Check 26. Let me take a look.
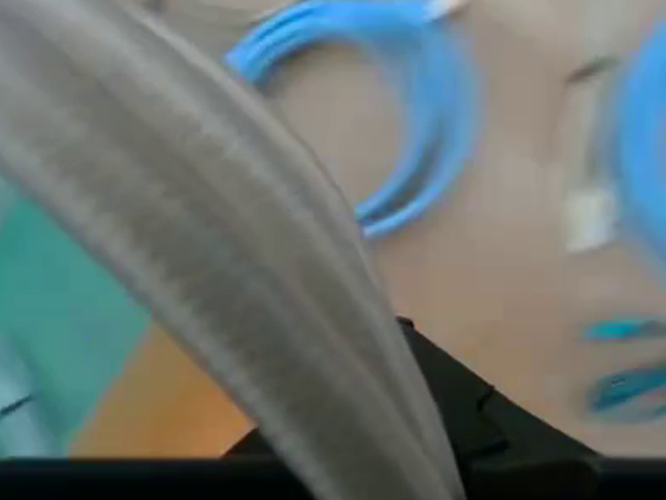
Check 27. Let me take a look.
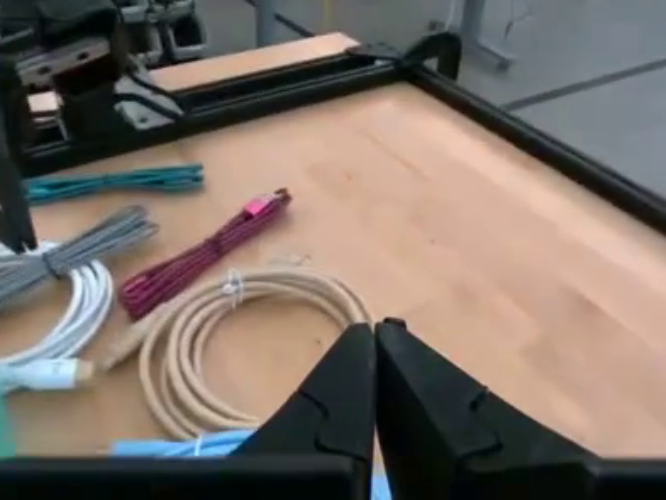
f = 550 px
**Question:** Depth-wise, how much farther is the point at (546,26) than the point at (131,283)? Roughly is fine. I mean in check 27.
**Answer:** Compared with the point at (131,283), the point at (546,26) is farther from the lens by 297 centimetres.

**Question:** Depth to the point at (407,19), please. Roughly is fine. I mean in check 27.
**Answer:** Seen from the camera, the point at (407,19) lies at a depth of 321 centimetres.

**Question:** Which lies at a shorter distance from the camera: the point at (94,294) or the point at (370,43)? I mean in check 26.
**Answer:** Depth-wise, of the point at (94,294) and the point at (370,43), the nearer is the point at (370,43).

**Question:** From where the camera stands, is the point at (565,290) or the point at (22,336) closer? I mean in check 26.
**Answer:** In the comparison between the point at (565,290) and the point at (22,336), the closer to the camera is the point at (565,290).

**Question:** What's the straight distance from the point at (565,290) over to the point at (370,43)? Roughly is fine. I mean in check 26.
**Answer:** Going straight from the point at (565,290) to the point at (370,43) covers 16 centimetres.

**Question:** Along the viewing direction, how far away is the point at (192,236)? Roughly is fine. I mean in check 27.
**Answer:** The distance from the camera to the point at (192,236) is 44 centimetres.

